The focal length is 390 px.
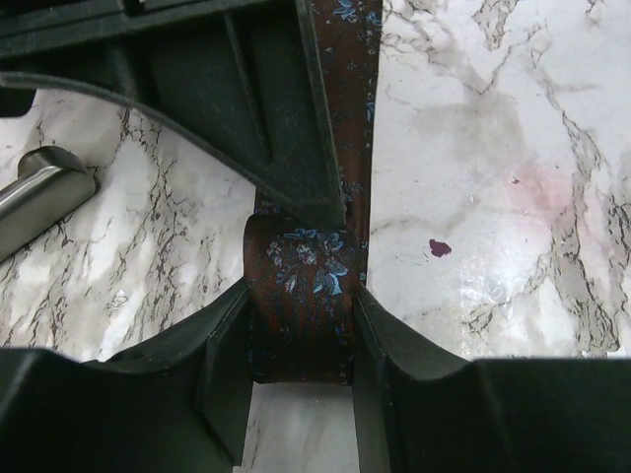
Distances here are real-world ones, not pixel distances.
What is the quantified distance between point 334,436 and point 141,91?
134 millimetres

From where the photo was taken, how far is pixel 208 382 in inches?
3.06

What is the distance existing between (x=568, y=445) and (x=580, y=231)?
0.540 ft

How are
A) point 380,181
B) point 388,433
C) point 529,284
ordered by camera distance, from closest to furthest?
point 388,433, point 529,284, point 380,181

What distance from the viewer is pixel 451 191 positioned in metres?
0.176

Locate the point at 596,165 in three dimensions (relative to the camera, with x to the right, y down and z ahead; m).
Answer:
(0.128, -0.035, 0.176)

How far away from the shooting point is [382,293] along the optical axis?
0.526 feet

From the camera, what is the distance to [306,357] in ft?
0.382

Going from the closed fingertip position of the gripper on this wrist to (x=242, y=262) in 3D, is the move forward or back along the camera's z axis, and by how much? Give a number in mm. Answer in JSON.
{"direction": "forward", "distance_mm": 21}

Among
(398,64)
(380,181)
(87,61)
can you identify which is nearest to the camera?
(87,61)

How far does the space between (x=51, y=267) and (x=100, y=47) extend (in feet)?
0.362

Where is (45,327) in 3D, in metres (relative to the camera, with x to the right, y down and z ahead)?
(-0.118, 0.037, 0.165)

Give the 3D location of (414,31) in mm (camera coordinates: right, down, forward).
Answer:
(54, -118, 215)

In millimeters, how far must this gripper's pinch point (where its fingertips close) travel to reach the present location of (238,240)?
43

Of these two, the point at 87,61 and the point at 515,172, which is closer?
the point at 87,61

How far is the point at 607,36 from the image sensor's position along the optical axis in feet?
0.669

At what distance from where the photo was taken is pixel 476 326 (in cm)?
15.3

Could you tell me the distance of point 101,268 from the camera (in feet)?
0.569

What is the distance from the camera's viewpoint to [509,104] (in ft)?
0.629

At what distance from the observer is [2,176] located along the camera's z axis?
7.76 inches

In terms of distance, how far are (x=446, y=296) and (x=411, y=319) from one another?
0.018 meters

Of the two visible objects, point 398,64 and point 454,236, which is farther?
point 398,64

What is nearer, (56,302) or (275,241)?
(275,241)

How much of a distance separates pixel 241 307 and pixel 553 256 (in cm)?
13.2

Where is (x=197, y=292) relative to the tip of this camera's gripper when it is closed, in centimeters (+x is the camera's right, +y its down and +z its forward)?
(-4.6, 0.3, 1.7)

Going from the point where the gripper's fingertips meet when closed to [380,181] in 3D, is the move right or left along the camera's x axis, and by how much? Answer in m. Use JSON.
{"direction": "right", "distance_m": 0.035}

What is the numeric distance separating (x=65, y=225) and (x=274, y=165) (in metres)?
0.121
